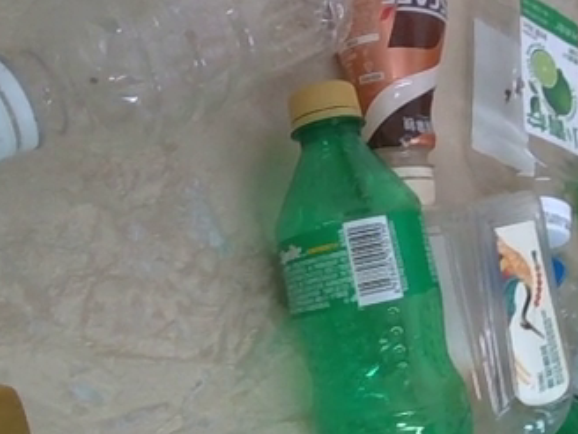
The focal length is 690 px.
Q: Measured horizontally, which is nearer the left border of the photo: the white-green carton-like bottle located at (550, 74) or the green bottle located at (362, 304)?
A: The green bottle.
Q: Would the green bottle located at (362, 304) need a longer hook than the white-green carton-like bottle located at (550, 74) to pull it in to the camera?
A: No.
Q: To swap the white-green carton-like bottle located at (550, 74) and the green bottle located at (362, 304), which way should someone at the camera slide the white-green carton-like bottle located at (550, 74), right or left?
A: Left.
